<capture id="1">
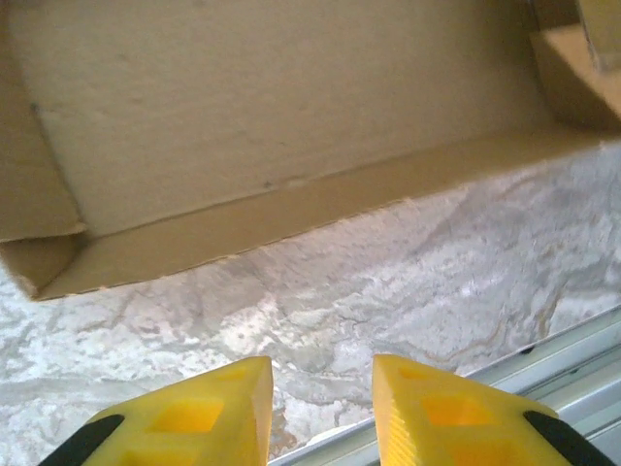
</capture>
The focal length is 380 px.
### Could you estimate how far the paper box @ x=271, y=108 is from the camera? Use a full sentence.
Relative to the camera, the paper box @ x=271, y=108 sits at a depth of 142 mm.

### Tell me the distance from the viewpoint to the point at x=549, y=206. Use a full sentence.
The point at x=549, y=206 sits 158 mm from the camera.

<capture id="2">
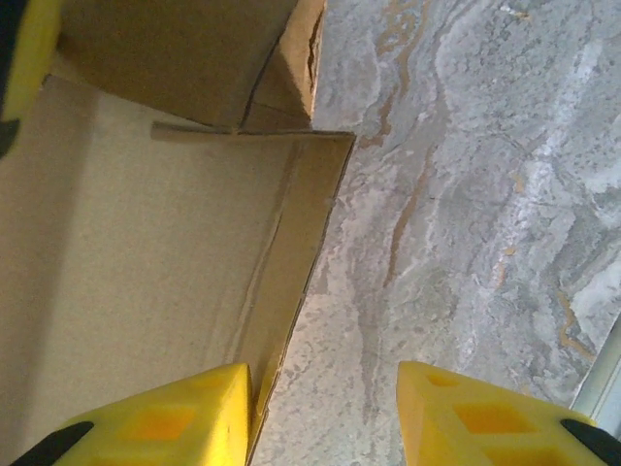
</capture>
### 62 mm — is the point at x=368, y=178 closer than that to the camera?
No.

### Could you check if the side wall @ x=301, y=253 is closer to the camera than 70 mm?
No.

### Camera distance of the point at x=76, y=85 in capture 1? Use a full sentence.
Relative to the camera, the point at x=76, y=85 in capture 1 sits at a depth of 134 mm.

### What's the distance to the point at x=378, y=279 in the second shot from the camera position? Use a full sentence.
Looking through the camera, the point at x=378, y=279 in the second shot is about 114 mm away.

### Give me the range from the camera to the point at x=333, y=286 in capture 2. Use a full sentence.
The z-distance from the camera to the point at x=333, y=286 in capture 2 is 116 mm.

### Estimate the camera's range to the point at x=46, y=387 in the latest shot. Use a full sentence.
The distance from the camera to the point at x=46, y=387 in the latest shot comes out to 136 mm.

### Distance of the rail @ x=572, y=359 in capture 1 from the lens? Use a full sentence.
Relative to the camera, the rail @ x=572, y=359 in capture 1 sits at a depth of 161 mm.

